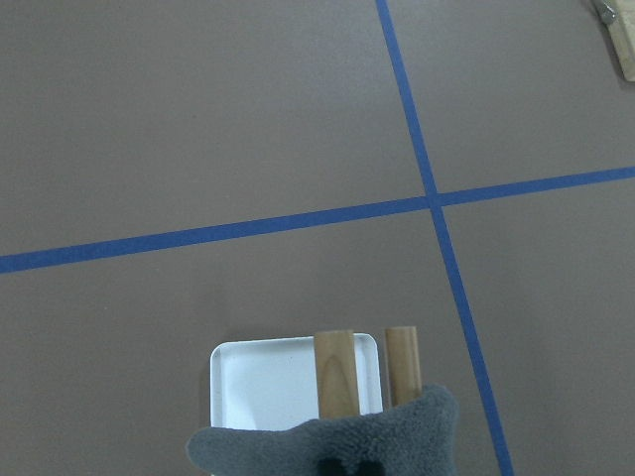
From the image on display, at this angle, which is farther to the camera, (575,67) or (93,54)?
(575,67)

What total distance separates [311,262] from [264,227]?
0.039m

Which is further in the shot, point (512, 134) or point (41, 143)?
point (512, 134)

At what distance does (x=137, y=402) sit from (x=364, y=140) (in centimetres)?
23.0

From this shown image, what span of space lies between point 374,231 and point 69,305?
7.80 inches

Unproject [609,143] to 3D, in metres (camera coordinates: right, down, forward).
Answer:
(0.262, -0.088, 0.412)

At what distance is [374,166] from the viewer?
0.340 metres

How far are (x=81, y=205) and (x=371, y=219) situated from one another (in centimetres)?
18.8

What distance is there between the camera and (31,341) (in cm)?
25.5

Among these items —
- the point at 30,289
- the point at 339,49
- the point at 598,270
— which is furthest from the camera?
the point at 598,270

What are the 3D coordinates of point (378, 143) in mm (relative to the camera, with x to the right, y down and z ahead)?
(45, -73, 345)

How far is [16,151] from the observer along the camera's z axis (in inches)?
10.79

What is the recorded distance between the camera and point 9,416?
9.62 inches

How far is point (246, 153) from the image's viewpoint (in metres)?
0.314

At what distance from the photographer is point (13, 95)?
0.280 meters

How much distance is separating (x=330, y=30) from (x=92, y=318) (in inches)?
10.46

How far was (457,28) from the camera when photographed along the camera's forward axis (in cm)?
39.2

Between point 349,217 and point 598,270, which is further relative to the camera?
point 598,270

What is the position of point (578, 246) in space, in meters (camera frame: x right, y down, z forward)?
(0.213, 0.005, 0.377)

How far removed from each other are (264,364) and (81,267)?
0.122 metres

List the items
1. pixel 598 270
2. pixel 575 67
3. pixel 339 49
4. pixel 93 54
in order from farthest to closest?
1. pixel 575 67
2. pixel 598 270
3. pixel 339 49
4. pixel 93 54

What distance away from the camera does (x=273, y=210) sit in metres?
0.310

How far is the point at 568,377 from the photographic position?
34.6 cm
